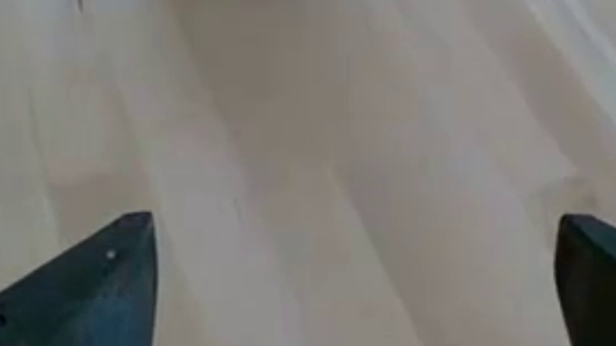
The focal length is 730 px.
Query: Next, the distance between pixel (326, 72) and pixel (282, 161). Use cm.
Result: My estimate is 7.2 cm.
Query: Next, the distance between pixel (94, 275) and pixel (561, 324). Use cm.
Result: My estimate is 32.5 cm.
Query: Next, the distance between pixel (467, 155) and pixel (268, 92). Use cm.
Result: My estimate is 11.8 cm.
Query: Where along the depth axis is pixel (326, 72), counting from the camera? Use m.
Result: Close to 0.425 m.
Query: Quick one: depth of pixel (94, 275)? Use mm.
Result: It's 83 mm away.
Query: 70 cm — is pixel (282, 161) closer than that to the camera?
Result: Yes.
